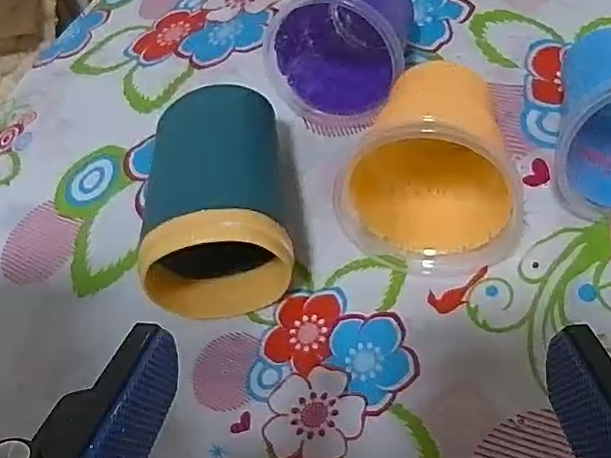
Question: Of the small cup located at column 222, row 273 and the purple cup located at column 335, row 45, which is a longer way from the camera?
A) the purple cup
B) the small cup
Answer: A

Question: Does the small cup located at column 222, row 273 measure less than 41 millimetres from side to side?
A) Yes
B) No
Answer: B

Question: Not the pixel distance, the real one: how far is the small cup located at column 222, row 273 from the purple cup located at column 335, row 45?
A) 77 millimetres
B) 168 millimetres
Answer: B

